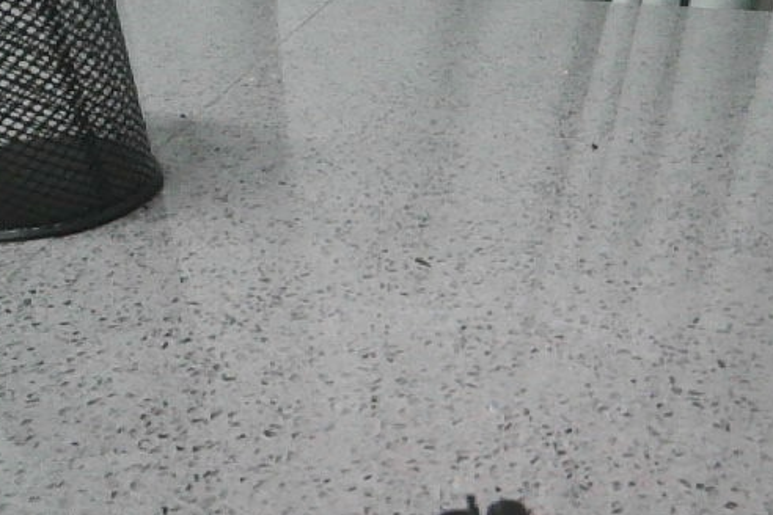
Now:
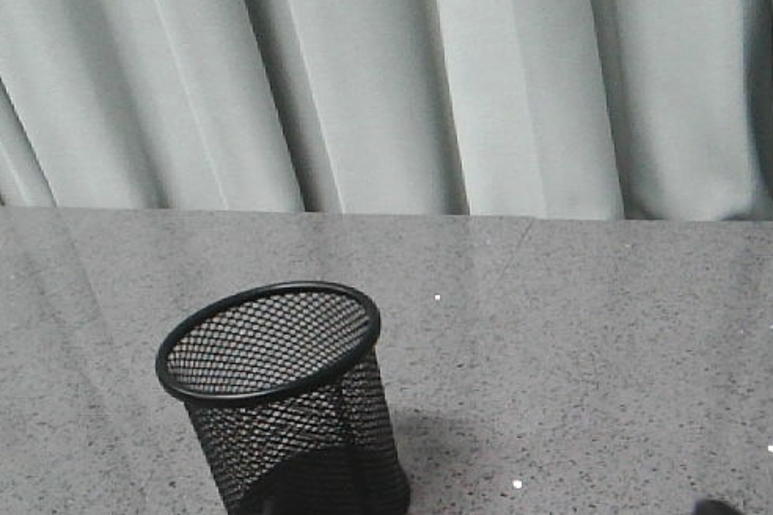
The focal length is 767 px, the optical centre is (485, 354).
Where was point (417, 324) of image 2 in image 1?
[195, 52]
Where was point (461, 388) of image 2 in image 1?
[242, 103]
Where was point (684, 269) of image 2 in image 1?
[510, 28]
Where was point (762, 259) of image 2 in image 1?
[592, 25]
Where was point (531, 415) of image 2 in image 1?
[326, 125]
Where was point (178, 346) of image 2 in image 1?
out of view
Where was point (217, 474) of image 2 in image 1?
out of view
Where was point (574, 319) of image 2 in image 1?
[385, 58]
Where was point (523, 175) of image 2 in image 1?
out of view
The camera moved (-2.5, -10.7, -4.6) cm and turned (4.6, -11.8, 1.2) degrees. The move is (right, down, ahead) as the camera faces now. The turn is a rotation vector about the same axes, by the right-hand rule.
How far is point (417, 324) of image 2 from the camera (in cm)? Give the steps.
In image 1: (195, 52)
Lens distortion: small
With the camera's turn undone = (195, 52) rotated by (-4.6, 11.8, -1.2) degrees = (365, 139)
Parallax in y = 139 - 324 = -185 px
Pixels from centre = 139 - 354 = -215 px
Depth = (focal length * move down - pixels from centre * move ahead) / parallax = (767 * (-10.7) - (-215) * (-4.6)) / (-185) = (-8206.9 - 989) / (-185) = -9195.9 / (-185) = 49.7 cm
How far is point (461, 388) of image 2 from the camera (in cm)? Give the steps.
In image 1: (242, 103)
Lens distortion: small
With the camera's turn undone = (242, 103) rotated by (-4.6, 11.8, -1.2) degrees = (407, 182)
Parallax in y = 182 - 388 = -206 px
Pixels from centre = 182 - 354 = -172 px
Depth = (focal length * move down - pixels from centre * move ahead) / parallax = (767 * (-10.7) - (-172) * (-4.6)) / (-206) = (-8206.9 - 791.2) / (-206) = -8998.1 / (-206) = 43.7 cm
